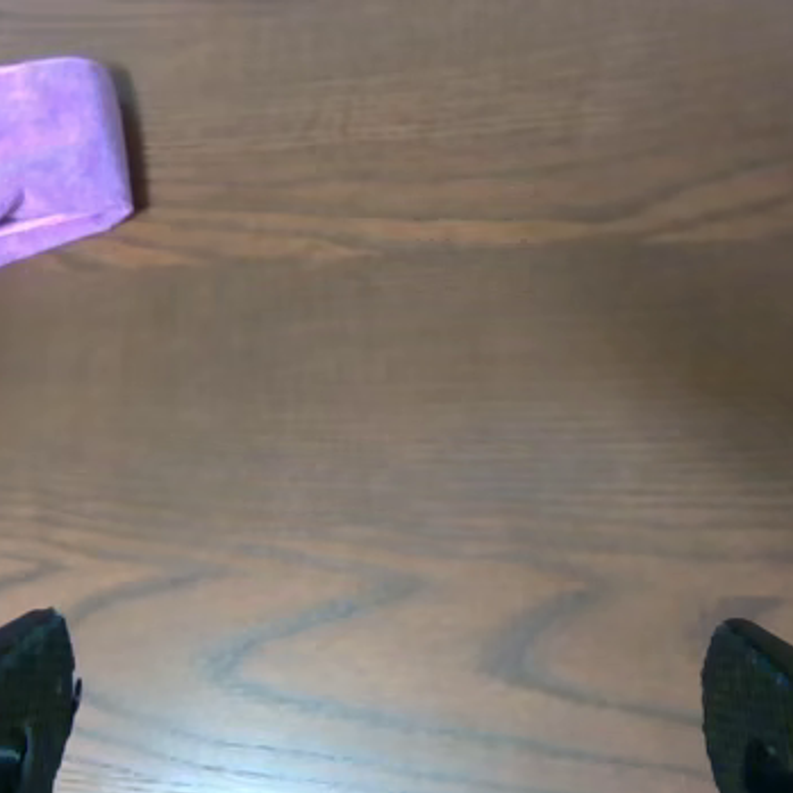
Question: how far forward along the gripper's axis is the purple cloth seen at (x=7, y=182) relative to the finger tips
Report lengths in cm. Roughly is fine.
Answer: approx. 37 centimeters

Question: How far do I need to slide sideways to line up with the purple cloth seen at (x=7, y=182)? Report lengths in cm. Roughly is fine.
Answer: left: 22 centimeters

